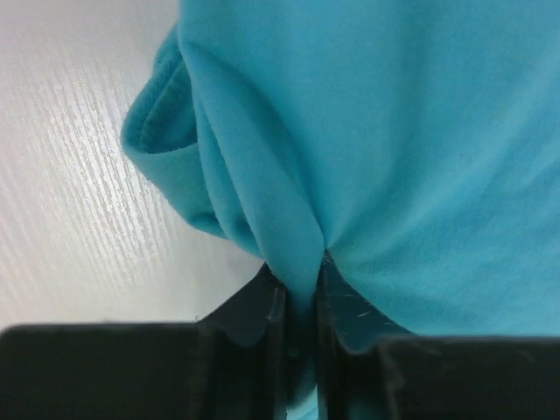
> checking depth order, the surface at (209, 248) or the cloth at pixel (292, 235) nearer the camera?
cloth at pixel (292, 235)
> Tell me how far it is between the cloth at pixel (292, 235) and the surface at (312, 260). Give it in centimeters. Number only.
1.0
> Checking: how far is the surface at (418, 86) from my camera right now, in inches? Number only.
4.5
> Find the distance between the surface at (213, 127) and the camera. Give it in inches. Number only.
4.3
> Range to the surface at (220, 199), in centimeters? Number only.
12.1
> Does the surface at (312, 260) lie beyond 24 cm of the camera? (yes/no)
no
